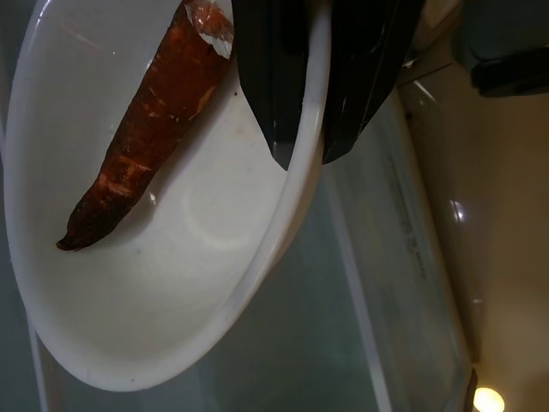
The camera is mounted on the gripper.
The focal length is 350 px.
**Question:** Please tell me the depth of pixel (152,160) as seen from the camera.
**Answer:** 13.5 centimeters

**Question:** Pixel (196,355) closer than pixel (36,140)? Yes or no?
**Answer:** yes

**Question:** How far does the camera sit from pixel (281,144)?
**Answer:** 7.7 centimeters

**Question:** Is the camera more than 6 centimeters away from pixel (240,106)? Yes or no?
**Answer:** yes

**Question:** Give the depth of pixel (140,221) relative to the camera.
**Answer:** 15.9 centimeters

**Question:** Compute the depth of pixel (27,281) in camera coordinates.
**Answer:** 14.5 centimeters

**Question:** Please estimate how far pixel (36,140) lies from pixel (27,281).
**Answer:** 6.9 centimeters

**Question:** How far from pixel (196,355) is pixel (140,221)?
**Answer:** 9.2 centimeters

